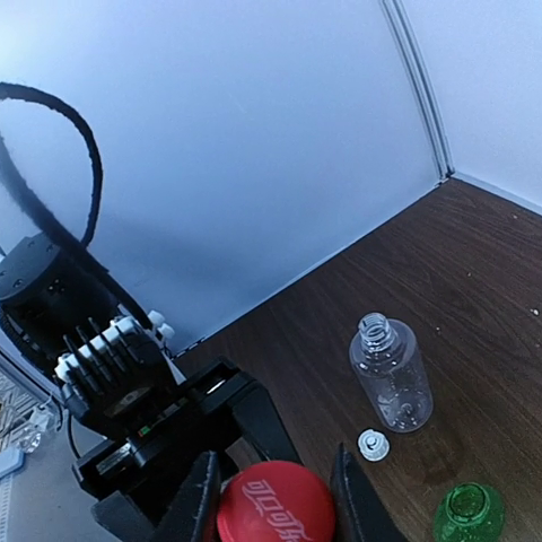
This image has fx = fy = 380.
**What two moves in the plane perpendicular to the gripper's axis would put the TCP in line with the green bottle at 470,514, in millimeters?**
right 130mm, then down 136mm

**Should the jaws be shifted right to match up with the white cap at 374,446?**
yes

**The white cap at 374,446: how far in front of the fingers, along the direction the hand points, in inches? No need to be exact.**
about 8in

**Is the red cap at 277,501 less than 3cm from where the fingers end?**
yes

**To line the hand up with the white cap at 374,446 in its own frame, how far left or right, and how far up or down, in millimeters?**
right 117mm, then down 253mm

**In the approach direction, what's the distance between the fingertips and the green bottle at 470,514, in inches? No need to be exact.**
about 2in

